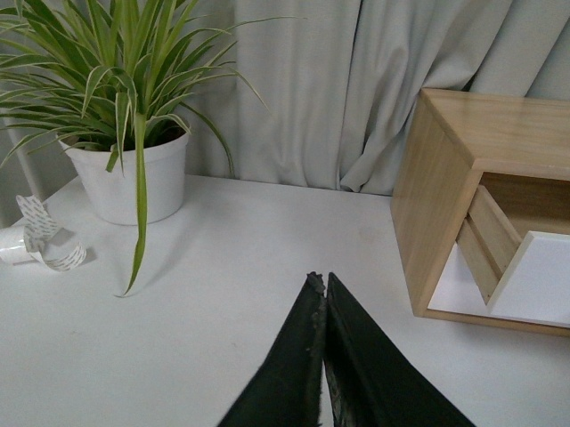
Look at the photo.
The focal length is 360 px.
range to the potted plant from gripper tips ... 314 millimeters.
